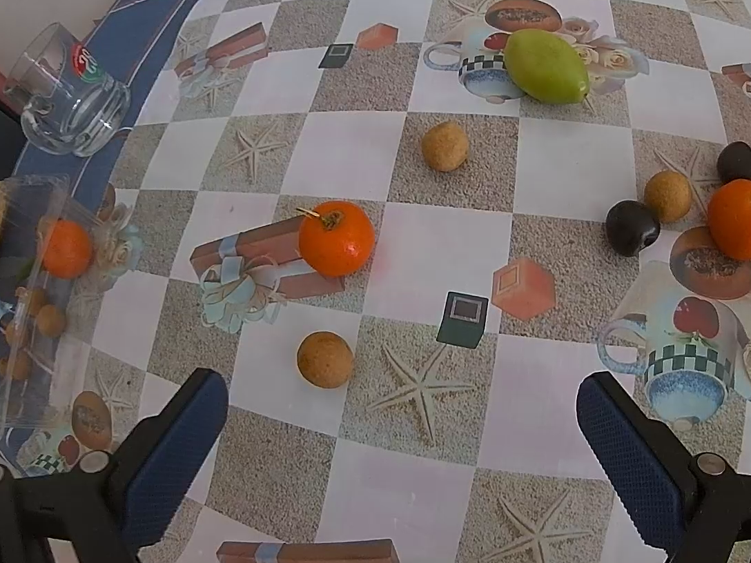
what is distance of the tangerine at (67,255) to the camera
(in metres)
Depth: 0.241 m.
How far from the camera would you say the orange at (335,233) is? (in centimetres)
Depth: 19.0 cm.
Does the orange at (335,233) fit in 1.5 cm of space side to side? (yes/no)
No
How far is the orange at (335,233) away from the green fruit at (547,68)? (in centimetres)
I get 13.8 cm.
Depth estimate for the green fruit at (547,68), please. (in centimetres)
About 19.9 cm from the camera.
